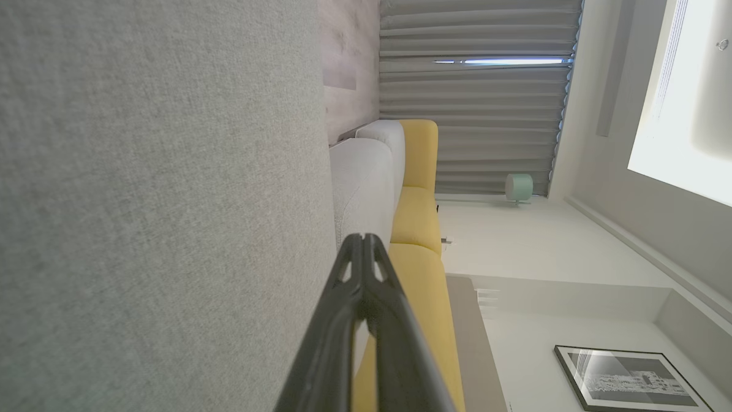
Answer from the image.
Operator: How far into the scene is the spot at (470, 231), counting from the camera?
Robot: 8.7ft.
Operator: Length of the straight line joining the spot at (653, 75) and the spot at (588, 373)?
Robot: 7.6ft.
Operator: whats closer to the camera the spot at (588, 373) or the spot at (609, 265)
Robot: The spot at (588, 373).
